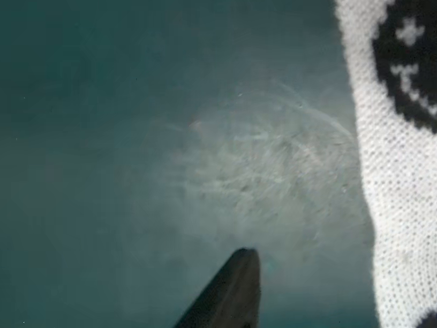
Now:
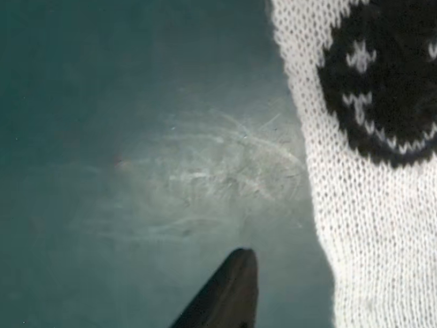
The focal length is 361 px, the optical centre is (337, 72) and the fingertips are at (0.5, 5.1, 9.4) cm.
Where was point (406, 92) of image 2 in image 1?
out of view
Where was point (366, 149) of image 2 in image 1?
[409, 114]
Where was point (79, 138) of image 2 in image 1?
[161, 100]
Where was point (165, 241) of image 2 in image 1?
[227, 194]
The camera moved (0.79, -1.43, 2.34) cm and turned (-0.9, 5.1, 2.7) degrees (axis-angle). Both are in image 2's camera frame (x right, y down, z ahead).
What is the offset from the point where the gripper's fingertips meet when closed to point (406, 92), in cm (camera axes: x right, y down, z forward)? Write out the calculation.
Same point in image 1: out of view, so can't triangulate
Estimated depth ≈ 13.7 cm
Right of the camera = (x - centre x) · depth / focal length = (406 - 337) · 13.7 / 361 = 2.6 cm
Down from the camera = (y - centre y) · depth / focal length = (92 - 72) · 13.7 / 361 = 0.8 cm
Offset = (right, down, depth) - fingertips = (2.6, 0.8, 13.7) - (0.5, 5.1, 9.4) = (2.1, -4.3, 4.3) cm
Would closing now pinch that exact spot? no
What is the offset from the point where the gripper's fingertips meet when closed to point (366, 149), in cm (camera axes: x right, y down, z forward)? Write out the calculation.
Same point in image 1: (409, 114)
Lens distortion: small
With the camera's turn undone = (409, 114) rotated by (0.9, -5.1, -2.7) degrees = (378, 105)
Parallax in y = 105 - 149 = -44 px
Pixels from centre = 105 - 72 = 33 px
Depth = (focal length · move down - pixels from centre · move ahead) / parallax = (361 · (-1.43) - 33 · 2.34) / (-44) = (-516.23 - 77.22) / (-44) = -593.45 / (-44) = 13.5 cm
Right of the camera ≈ 1.1 cm
Down from the camera ≈ 2.7 cm
Offset = (right, down, depth) - fingertips = (1.1, 2.7, 13.5) - (0.5, 5.1, 9.4) = (0.6, -2.4, 4.1) cm
Would closing now pinch that exact spot? no
